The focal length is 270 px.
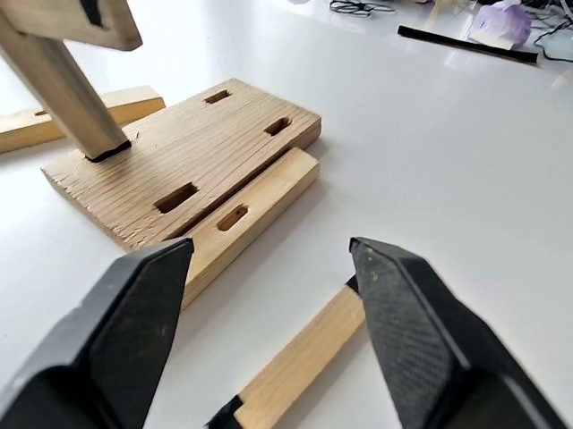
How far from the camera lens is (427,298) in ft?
0.198

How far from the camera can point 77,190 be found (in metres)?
0.216

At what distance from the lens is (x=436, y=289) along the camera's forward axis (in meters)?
0.063

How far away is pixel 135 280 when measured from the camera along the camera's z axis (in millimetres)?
65

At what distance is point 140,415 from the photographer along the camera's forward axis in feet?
0.219

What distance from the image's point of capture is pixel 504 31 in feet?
1.834

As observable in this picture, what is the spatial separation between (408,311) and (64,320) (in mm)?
75

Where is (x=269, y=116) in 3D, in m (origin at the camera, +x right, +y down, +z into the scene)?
(-0.013, -0.125, 0.300)

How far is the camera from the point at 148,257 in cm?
7.3

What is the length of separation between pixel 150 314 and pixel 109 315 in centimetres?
1.4

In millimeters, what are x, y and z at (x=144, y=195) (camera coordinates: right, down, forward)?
(-110, -28, 219)

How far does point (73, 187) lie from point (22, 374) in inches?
8.63

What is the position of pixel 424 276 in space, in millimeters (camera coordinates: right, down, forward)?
(35, 11, 66)

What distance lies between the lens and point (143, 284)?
68 millimetres

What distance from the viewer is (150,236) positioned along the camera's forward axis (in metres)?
0.195
